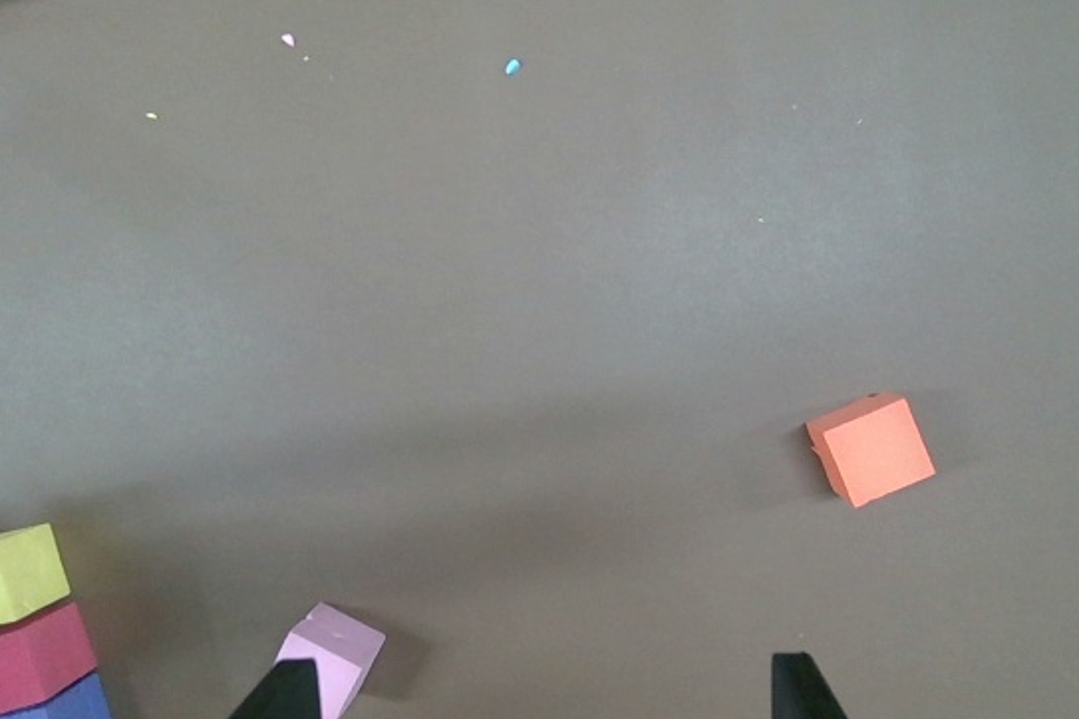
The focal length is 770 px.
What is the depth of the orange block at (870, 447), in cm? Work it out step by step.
Real size ≈ 6.8 cm
Edge pixels: (825, 466), (917, 428)
Size in pixels = sqrt((917 - 825)^2 + (466 - 428)^2) = 100 px
Depth = focal length * real size / size in pixels = 770 * 6.8 / 100 = 52.4 cm
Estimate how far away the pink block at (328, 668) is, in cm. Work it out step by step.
Real size ≈ 6.6 cm
Edge pixels: (283, 644), (360, 685)
Size in pixels = sqrt((360 - 283)^2 + (685 - 644)^2) = 87 px
Depth = focal length * real size / size in pixels = 770 * 6.6 / 87 = 58.4 cm
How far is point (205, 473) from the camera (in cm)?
62.8
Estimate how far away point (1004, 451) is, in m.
0.588
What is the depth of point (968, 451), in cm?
59.0
